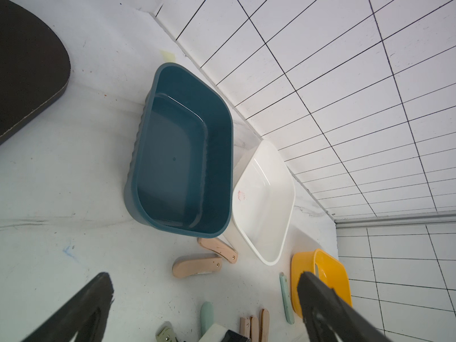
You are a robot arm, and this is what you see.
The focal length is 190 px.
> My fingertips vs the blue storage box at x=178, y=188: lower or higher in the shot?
lower
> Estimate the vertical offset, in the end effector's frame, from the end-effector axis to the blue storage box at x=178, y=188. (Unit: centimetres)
8.3 down
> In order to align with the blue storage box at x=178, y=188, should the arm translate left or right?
left
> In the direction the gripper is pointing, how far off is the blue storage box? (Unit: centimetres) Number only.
21.8
